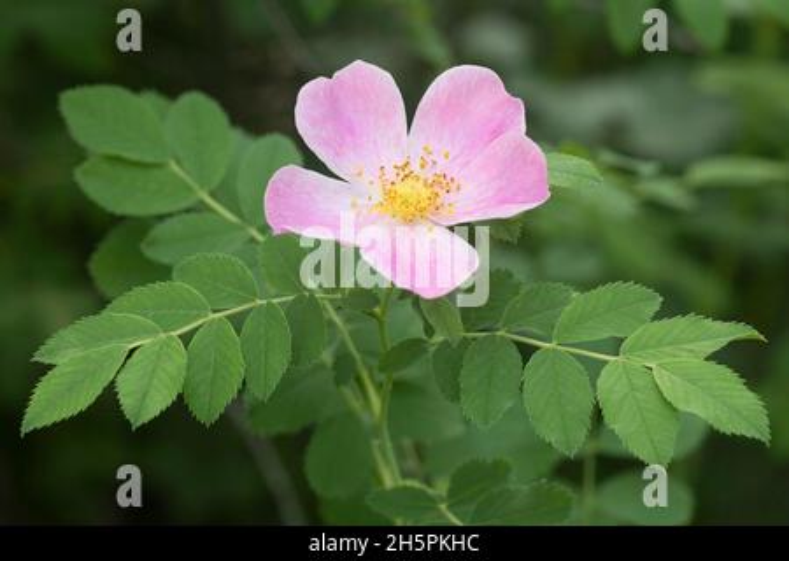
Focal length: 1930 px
From this photo, how wide is the rose petal at pixel column 353, row 120 in cm? Answer: 1.9 cm
What's the biggest dimension of the green leaflet at pixel column 682, row 339 in cm? Answer: 2.3 cm
How wide do my fingers need to spread to hold the pink rose flower in cm? Answer: 4.8 cm
What gripper opening do I need for the green stem at pixel column 223, row 314 in cm? Answer: 0.1 cm
